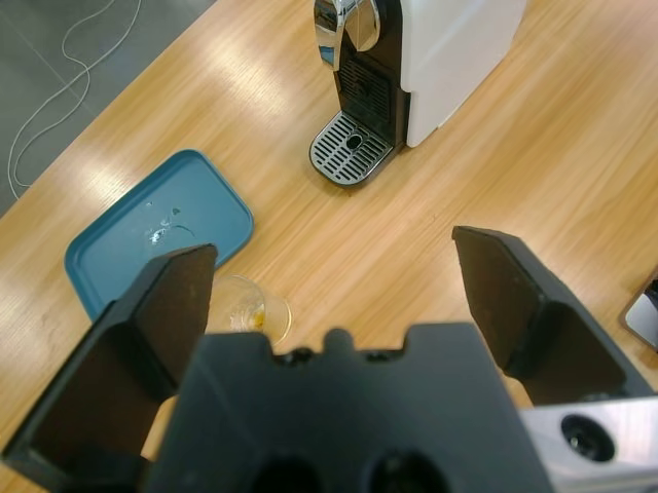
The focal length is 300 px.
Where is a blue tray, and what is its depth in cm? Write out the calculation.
Position in the image: (183, 205)
Edges: (82, 304), (227, 184)
Span in pixels = √((227 - 82)² + (304 - 184)²) = 188 px
Actual span ≈ 24.2 cm
Depth = focal length · actual span / span in pixels = 300 · 24.2 / 188 = 38.6 cm
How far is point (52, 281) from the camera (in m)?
0.41
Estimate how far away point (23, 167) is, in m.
1.50
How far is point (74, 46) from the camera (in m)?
1.63
